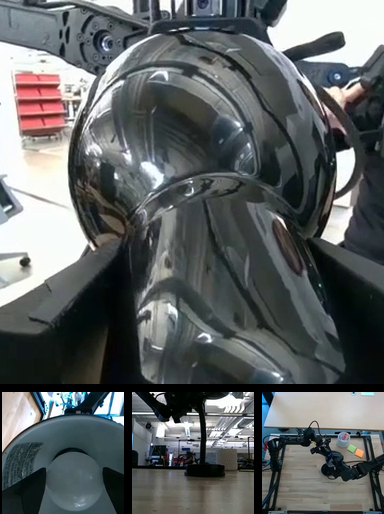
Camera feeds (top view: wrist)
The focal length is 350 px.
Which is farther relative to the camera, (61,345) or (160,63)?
(160,63)

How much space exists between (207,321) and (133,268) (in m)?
0.024

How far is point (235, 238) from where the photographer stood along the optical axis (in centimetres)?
8.1

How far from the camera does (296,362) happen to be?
0.065 metres

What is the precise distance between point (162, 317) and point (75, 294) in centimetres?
1.8

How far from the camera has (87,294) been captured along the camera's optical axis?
2.81 inches

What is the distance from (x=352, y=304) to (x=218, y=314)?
34 millimetres

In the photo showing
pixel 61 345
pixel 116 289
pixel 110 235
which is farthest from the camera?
pixel 110 235

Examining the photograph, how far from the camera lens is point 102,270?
3.19 inches

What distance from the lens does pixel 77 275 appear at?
7.7 centimetres

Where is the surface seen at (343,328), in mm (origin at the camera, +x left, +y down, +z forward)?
(-37, 33, 84)

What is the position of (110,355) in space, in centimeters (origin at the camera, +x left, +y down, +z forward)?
(2.0, 4.0, 8.4)

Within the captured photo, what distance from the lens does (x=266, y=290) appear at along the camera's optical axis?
0.243 ft

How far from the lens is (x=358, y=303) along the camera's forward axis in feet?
0.259

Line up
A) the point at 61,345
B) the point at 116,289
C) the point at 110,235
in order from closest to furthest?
the point at 61,345, the point at 116,289, the point at 110,235

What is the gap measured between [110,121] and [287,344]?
0.076 meters

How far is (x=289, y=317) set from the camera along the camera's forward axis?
0.071 metres

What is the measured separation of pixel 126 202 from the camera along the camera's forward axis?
0.103 meters

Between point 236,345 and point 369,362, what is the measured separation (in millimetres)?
33

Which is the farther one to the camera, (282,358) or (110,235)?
(110,235)

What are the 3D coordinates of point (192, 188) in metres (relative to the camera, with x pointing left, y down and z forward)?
(0.000, -0.001, 0.093)

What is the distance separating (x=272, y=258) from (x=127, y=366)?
4.0 cm

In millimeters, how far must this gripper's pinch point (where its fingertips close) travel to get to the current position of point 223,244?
30

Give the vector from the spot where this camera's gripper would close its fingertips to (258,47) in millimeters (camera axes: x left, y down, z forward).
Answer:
(-12, -66, 2)

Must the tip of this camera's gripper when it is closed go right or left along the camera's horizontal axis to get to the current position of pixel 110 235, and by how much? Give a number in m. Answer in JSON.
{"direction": "left", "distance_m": 0.036}
